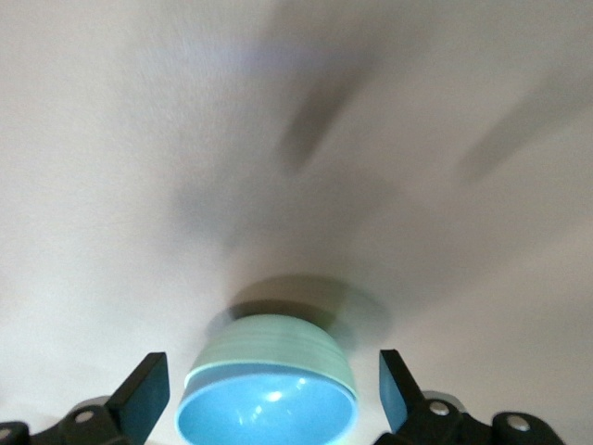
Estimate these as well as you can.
Prompt: How far are the gripper fingertips from the blue bowl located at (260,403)?
Response: Estimated at 194 mm.

